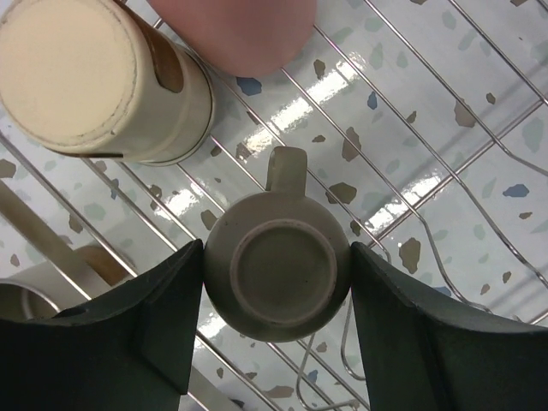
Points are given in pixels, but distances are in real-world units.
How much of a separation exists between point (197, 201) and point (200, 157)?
0.107ft

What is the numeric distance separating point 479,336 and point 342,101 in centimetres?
20.0

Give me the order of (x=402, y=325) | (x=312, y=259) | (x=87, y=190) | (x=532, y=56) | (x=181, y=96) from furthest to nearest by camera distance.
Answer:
(x=87, y=190) → (x=532, y=56) → (x=181, y=96) → (x=312, y=259) → (x=402, y=325)

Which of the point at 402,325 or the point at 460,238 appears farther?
the point at 460,238

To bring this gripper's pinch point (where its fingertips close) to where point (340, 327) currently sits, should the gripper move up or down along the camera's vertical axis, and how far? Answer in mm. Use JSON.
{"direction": "down", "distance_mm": 72}

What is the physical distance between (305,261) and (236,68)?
0.398 ft

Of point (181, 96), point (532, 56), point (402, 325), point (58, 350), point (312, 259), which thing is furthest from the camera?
point (532, 56)

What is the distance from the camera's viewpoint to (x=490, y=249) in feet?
0.762

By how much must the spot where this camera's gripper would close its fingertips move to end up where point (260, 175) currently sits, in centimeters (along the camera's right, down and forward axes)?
(-1.3, -4.3, 9.2)

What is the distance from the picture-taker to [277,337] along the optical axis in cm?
12.8

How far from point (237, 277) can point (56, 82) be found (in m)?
0.105

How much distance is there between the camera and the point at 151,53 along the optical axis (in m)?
0.134

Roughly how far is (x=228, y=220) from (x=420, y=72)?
0.167 metres

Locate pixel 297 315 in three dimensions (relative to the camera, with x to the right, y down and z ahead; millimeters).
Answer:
(6, 37, 119)

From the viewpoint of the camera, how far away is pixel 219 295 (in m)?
0.126

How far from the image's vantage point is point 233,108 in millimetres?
234

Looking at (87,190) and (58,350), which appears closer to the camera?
(58,350)

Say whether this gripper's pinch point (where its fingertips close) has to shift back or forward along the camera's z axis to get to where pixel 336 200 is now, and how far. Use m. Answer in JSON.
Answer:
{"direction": "forward", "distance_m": 0.089}

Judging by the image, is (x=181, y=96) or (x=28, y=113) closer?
(x=28, y=113)

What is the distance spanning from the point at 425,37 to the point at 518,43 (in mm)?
56

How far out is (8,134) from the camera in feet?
0.853

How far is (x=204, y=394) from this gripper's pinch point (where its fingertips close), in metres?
0.083

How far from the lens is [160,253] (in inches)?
10.42

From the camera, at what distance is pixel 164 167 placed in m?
0.249

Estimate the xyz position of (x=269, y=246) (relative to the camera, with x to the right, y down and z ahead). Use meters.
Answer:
(-0.004, 0.012, 0.119)

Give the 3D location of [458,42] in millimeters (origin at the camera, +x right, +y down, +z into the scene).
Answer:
(111, -106, 209)

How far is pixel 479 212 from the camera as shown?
22.8cm
